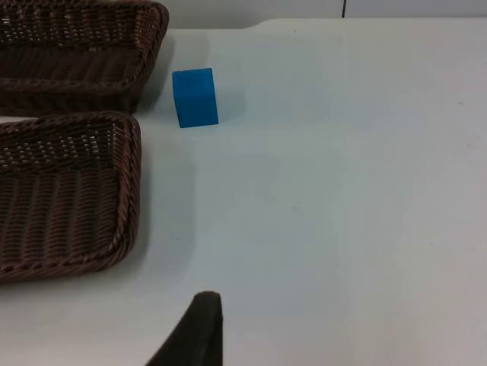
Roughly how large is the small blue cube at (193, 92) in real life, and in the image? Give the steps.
True size ≈ 6.6 cm
Opposite edges: (191, 70), (197, 125)
Apparent size = √((197 - 191)² + (125 - 70)²) = 55 px
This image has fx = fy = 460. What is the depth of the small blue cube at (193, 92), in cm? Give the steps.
Depth = focal length · true size / apparent size = 460 · 6.6 / 55 = 55.2 cm
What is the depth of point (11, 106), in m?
0.578
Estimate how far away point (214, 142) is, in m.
0.555
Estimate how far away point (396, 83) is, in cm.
60.9
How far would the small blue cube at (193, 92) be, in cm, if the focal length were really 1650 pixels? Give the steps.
Depth = focal length · true size / apparent size = 1650 · 6.6 / 55 = 198.0 cm
